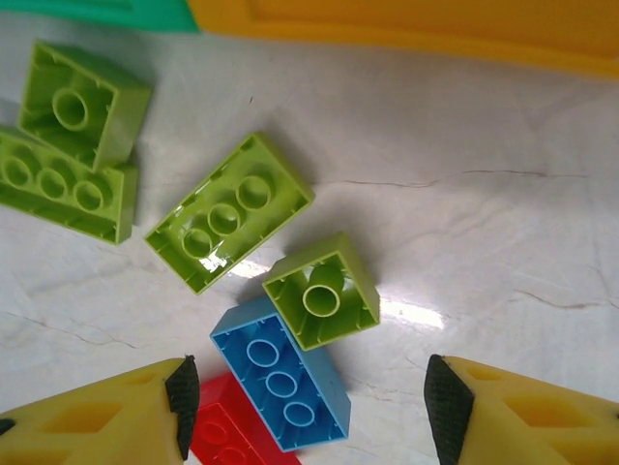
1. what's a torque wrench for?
it's for tightening a bolt or nut to a set torque.
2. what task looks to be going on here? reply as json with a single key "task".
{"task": "picking up or sorting toy bricks"}
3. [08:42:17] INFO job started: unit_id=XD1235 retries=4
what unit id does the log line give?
the log line gives the unit id as XD1235.
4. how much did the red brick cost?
can't tell from the photo
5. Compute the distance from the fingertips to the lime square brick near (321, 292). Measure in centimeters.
approx 5.2 centimeters
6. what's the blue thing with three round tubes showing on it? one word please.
brick
